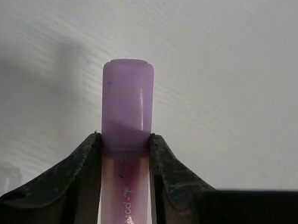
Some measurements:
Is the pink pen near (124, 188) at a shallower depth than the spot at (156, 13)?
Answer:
Yes
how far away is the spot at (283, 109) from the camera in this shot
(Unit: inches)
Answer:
10.9 in
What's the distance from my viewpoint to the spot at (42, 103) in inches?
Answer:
7.0 in
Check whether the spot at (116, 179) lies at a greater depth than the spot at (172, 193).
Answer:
Yes
